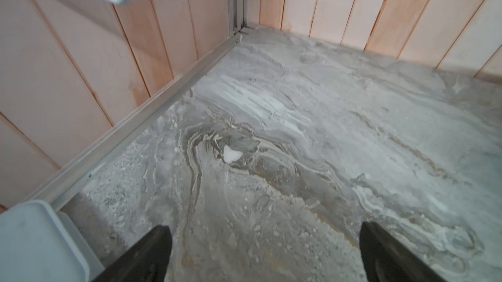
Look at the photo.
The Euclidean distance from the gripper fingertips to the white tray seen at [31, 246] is 159 mm.
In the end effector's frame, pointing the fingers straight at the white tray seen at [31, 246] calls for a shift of 152 mm left and 41 mm down.
